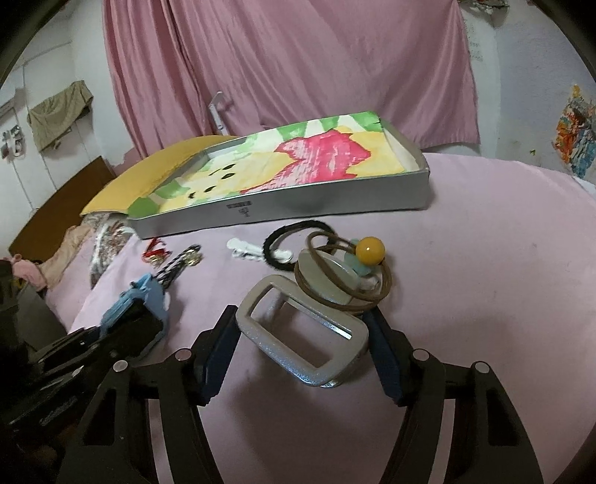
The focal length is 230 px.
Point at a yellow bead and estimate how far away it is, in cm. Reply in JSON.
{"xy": [369, 249], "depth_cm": 12.2}
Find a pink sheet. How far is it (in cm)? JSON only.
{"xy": [495, 267], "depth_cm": 12.0}
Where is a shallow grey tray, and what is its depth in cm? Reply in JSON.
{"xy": [406, 190], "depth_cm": 16.6}
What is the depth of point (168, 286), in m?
0.178
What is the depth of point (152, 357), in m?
0.127
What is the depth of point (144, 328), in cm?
12.4
